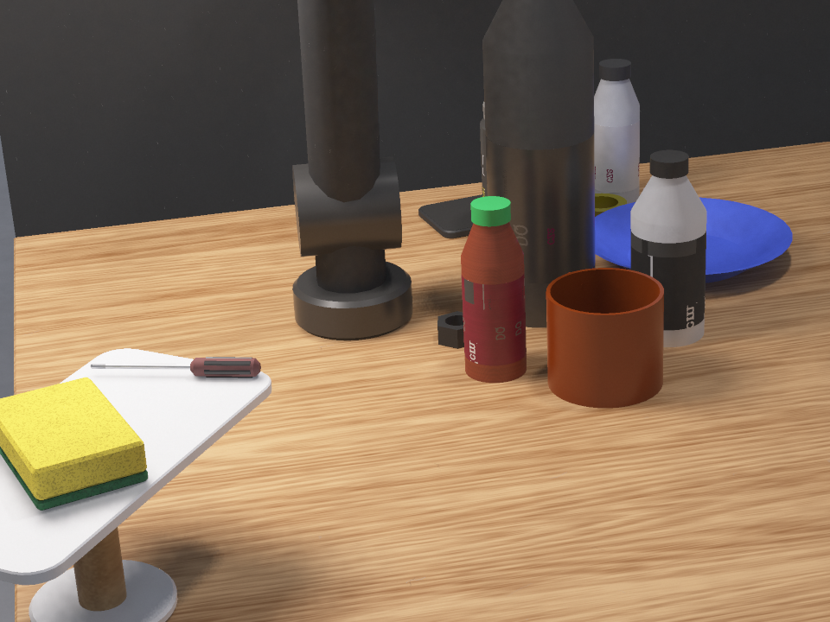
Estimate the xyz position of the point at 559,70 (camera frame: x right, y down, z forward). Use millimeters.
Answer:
(112, -186, 1370)

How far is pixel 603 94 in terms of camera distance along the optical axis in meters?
1.66

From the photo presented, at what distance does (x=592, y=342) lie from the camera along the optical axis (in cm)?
130.3

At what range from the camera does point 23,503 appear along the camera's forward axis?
3.299ft

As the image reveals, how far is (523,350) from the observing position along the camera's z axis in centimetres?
137.3

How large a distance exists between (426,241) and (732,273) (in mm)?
297

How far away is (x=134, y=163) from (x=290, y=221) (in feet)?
1.04

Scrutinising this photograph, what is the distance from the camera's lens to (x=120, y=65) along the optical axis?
1.90 m

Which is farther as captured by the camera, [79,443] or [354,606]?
[354,606]

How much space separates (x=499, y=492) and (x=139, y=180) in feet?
2.85

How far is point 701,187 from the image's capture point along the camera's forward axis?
1736mm

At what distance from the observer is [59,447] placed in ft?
3.31

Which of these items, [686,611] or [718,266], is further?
[718,266]

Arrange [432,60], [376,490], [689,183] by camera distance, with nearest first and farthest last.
[376,490] → [689,183] → [432,60]

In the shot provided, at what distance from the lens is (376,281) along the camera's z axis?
1.46m

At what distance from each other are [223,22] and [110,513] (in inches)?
39.84

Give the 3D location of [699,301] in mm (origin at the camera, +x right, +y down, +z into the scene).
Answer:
(226, -7, 1408)

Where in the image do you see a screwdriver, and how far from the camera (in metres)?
(202,366), 1.135 metres
